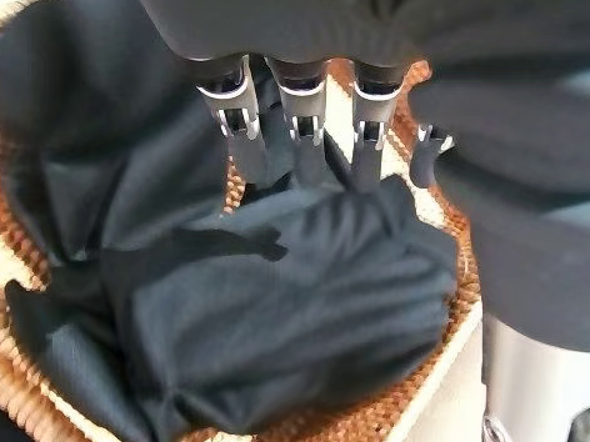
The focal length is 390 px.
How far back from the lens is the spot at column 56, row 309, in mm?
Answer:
approx. 211 millimetres
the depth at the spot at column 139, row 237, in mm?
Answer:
approx. 242 millimetres
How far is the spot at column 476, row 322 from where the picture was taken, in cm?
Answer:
approx. 24.0 centimetres
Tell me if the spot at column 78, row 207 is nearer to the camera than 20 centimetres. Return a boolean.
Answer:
false
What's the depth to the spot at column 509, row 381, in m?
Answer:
approx. 0.066 metres
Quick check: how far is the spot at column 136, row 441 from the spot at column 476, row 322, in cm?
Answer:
approx. 20.9 centimetres
